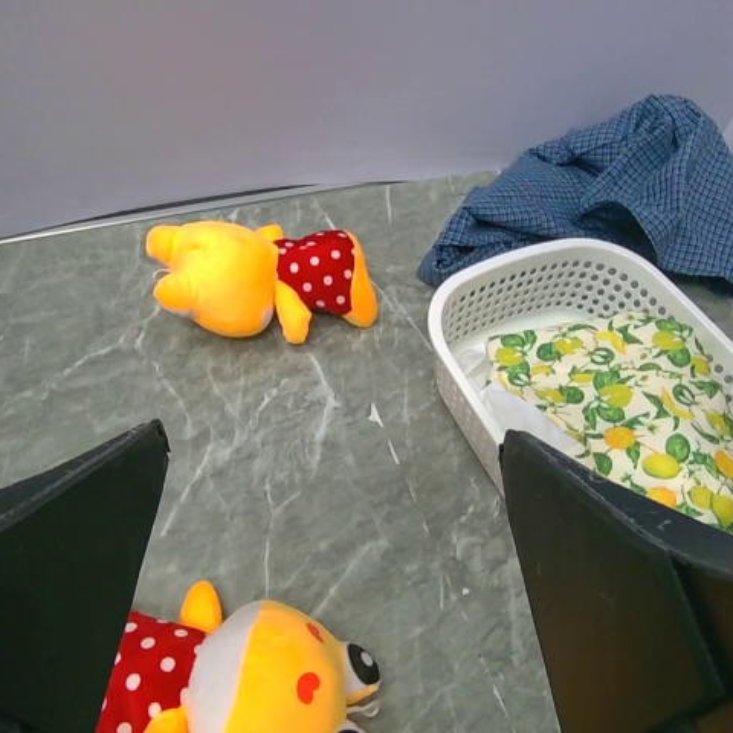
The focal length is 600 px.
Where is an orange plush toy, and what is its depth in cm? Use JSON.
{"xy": [234, 274], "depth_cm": 49.4}
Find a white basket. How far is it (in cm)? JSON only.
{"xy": [564, 281], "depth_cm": 57.0}
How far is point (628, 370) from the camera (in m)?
0.49
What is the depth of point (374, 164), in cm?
69.5
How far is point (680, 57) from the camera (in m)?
0.71
